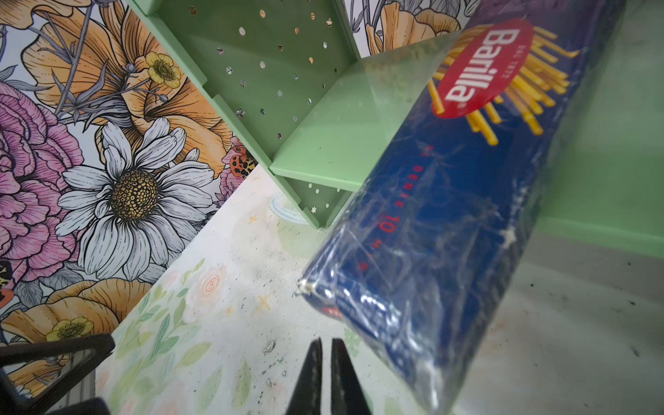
| tool tip to the dark blue Barilla packet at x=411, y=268 | 4.7 cm |
